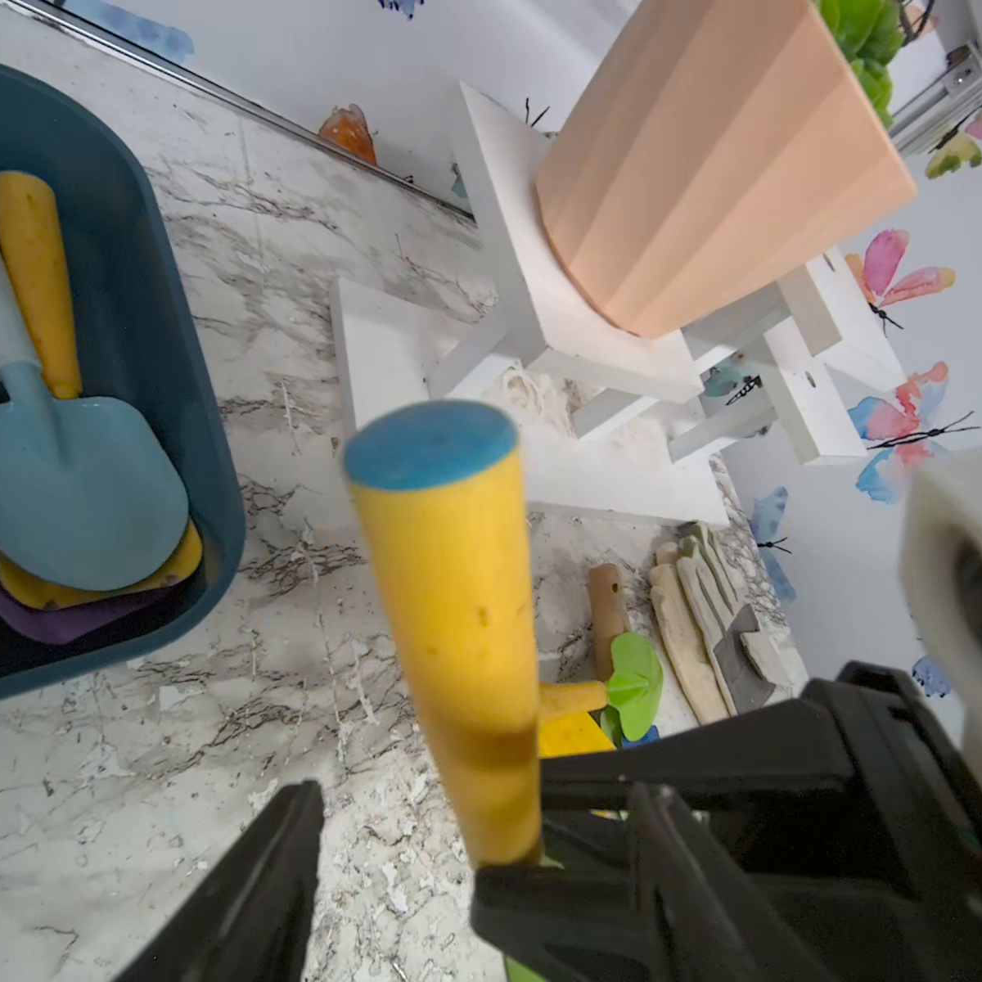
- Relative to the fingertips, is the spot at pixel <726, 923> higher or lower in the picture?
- lower
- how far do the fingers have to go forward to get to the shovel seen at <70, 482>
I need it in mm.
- about 141 mm
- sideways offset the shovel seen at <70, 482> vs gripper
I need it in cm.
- left 16.4 cm
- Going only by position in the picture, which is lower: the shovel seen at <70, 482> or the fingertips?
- the fingertips
